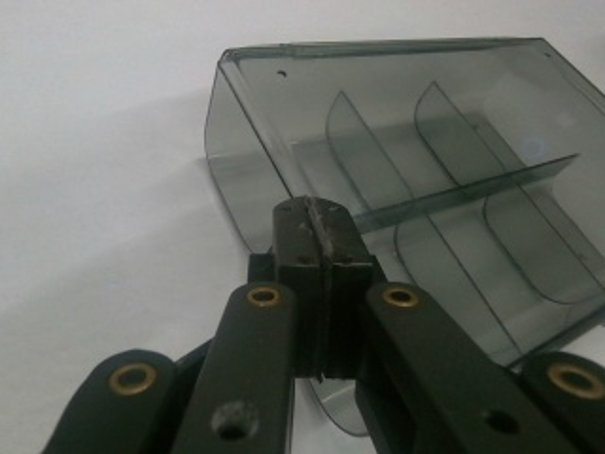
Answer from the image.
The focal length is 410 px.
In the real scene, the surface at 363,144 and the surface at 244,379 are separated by 6.4 in, point to point.
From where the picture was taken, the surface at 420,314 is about 2.7 in away.
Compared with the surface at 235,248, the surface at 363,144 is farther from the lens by 1.9 in.
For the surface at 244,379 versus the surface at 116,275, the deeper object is the surface at 116,275.
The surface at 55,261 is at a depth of 5.0 in.
